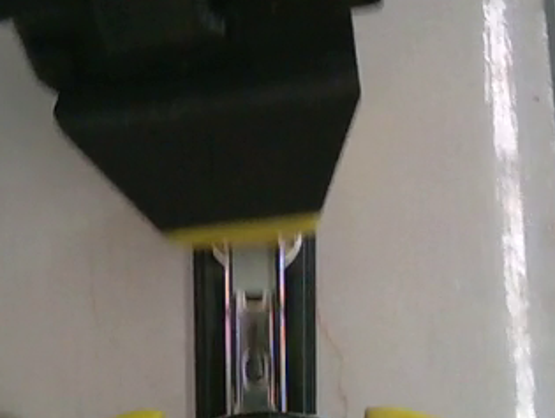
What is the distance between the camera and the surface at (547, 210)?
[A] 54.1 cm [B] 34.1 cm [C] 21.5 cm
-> C
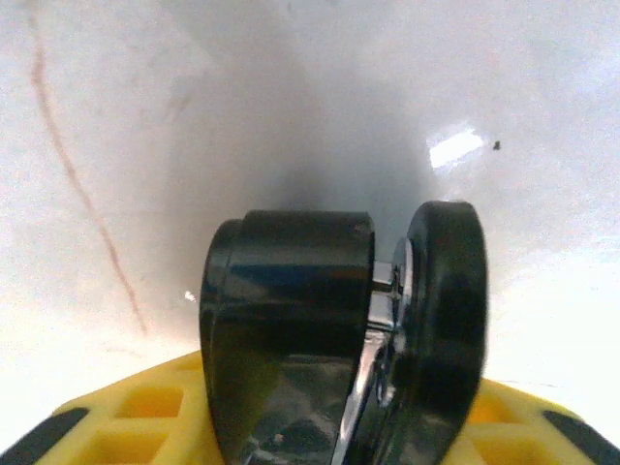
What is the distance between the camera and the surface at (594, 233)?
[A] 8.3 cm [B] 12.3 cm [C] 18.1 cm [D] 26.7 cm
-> A
